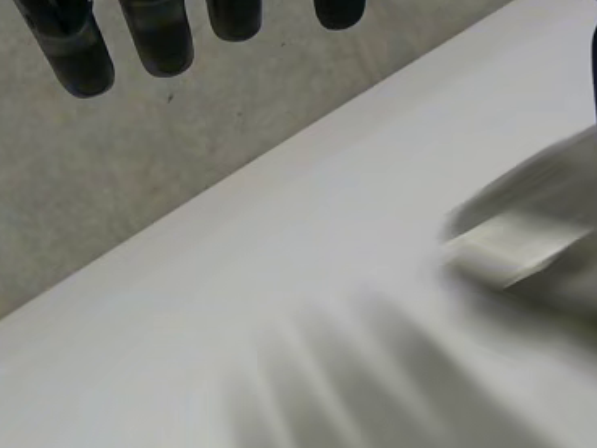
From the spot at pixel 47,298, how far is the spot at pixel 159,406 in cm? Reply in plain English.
That's roughly 38.0 cm.
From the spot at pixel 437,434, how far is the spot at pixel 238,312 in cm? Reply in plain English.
That's roughly 19.7 cm.
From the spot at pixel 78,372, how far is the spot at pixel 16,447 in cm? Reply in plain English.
That's roughly 6.5 cm.
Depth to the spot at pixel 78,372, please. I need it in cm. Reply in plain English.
About 44.6 cm from the camera.
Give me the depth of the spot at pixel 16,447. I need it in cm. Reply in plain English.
Around 39.3 cm.
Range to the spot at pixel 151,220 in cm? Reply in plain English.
It's 70.7 cm away.
